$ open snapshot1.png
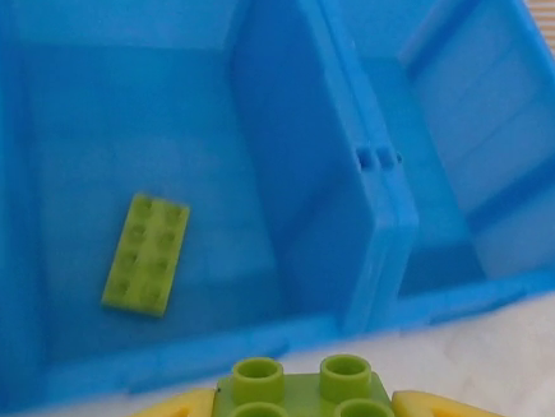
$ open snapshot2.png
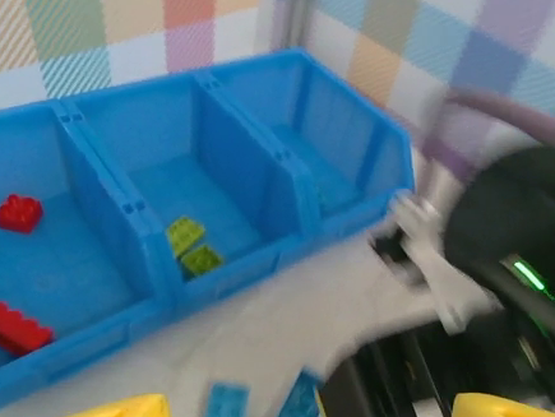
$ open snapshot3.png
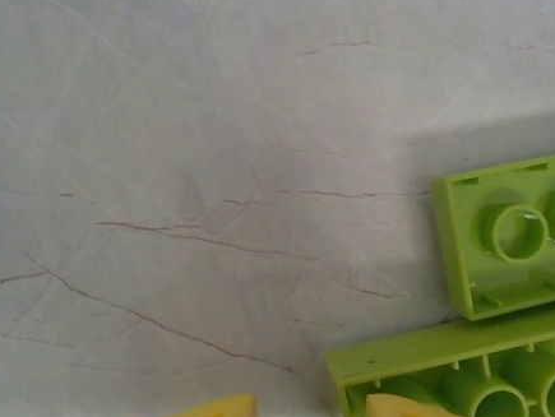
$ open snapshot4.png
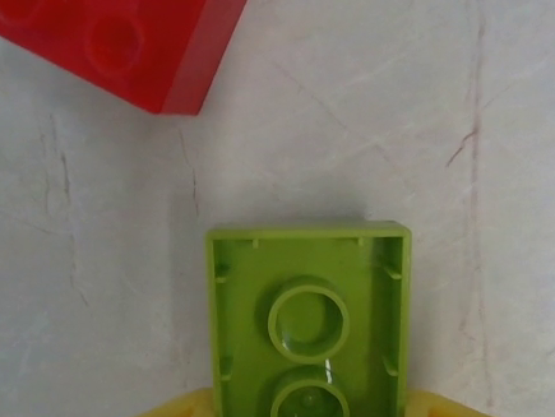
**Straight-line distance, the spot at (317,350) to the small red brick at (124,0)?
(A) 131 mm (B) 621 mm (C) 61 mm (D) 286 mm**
(C)

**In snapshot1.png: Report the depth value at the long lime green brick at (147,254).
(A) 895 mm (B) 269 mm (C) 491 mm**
(B)

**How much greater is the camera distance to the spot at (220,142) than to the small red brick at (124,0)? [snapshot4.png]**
22 mm

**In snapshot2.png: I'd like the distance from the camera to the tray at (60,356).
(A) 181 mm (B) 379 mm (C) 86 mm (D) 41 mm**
(B)

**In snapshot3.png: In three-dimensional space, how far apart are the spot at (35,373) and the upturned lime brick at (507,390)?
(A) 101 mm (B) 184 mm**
(A)

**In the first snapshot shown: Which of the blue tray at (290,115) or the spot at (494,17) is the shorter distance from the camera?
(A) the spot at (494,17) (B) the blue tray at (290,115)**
(B)

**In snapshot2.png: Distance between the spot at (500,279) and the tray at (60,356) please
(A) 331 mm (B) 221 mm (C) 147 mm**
(A)

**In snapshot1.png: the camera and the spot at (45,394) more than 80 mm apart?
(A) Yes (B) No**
(A)

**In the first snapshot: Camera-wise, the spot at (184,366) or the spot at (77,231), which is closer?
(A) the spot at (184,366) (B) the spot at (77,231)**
(A)

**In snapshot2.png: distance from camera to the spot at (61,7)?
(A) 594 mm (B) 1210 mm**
(A)

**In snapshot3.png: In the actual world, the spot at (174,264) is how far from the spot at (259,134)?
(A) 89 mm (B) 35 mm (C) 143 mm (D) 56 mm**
(B)

